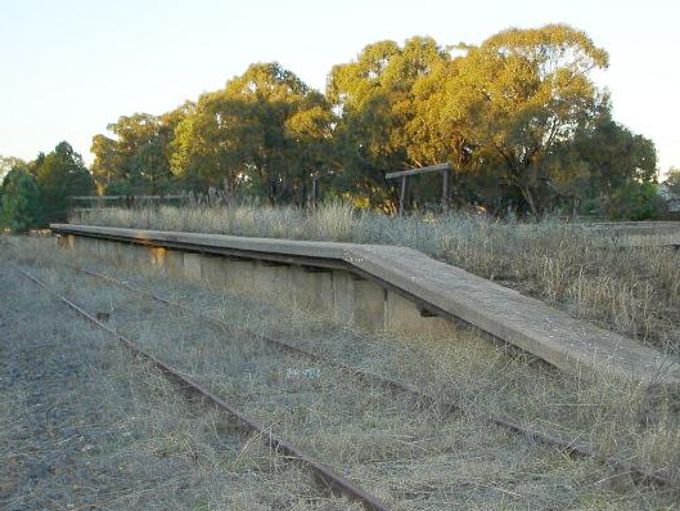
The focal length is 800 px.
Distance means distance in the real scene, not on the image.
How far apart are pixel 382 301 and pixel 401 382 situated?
10.4 feet

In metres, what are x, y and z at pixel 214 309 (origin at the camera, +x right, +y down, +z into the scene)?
(-2.03, 0.87, 12.97)

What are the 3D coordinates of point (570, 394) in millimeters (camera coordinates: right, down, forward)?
(1767, 1066, 6026)

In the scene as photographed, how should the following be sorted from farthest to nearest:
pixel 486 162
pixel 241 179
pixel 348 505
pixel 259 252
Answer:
pixel 241 179, pixel 486 162, pixel 259 252, pixel 348 505

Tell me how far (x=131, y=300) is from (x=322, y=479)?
35.8ft

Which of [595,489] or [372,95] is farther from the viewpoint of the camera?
[372,95]

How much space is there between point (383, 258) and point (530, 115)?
2107 centimetres

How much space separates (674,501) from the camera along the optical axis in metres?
4.10

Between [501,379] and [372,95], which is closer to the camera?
[501,379]

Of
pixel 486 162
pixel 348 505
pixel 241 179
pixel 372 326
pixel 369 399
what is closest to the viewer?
pixel 348 505

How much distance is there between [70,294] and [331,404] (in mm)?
11424

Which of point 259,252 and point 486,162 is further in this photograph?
point 486,162

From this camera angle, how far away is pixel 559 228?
10.9 m

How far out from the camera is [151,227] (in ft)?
74.7

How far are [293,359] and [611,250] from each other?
14.3 ft

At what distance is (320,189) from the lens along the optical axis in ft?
146

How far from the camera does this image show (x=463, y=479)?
4742 millimetres

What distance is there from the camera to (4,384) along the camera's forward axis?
8402 millimetres

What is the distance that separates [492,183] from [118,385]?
90.9 ft

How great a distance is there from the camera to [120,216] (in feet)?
89.4

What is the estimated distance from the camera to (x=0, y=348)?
423 inches

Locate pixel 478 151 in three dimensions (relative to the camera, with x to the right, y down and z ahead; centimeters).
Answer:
(564, -423, 3216)

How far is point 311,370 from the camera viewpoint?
26.1 feet
